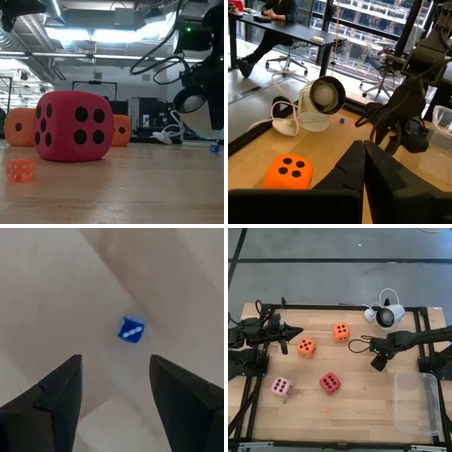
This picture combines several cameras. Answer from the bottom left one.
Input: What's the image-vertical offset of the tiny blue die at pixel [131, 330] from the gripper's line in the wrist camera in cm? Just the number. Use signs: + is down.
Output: -0.1
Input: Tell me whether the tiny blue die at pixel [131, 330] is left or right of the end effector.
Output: right
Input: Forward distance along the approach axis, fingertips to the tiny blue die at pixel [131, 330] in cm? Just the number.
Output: 4.2
